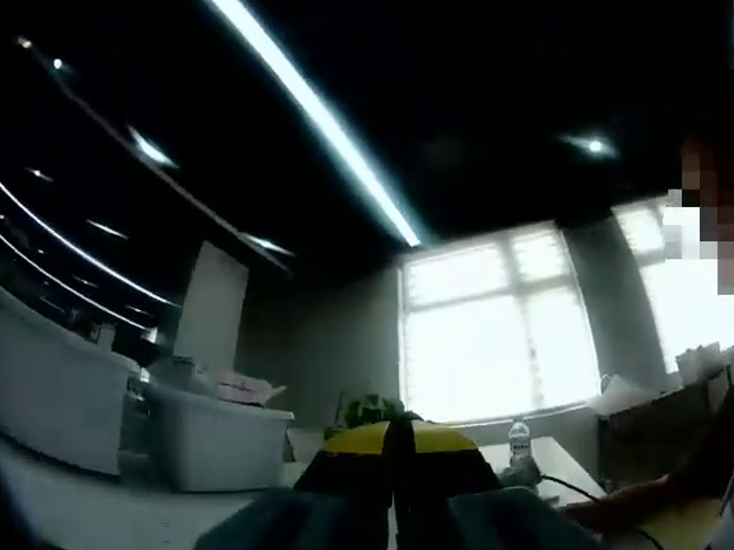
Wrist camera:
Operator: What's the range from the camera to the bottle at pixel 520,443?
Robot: Around 24.9 in.
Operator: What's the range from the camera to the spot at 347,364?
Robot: Around 115.8 in.
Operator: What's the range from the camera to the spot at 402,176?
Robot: Around 95.1 in.
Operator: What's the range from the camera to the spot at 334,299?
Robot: Around 136.2 in.
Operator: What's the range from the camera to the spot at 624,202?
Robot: Around 82.1 in.
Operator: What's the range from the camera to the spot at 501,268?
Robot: Around 100.2 in.
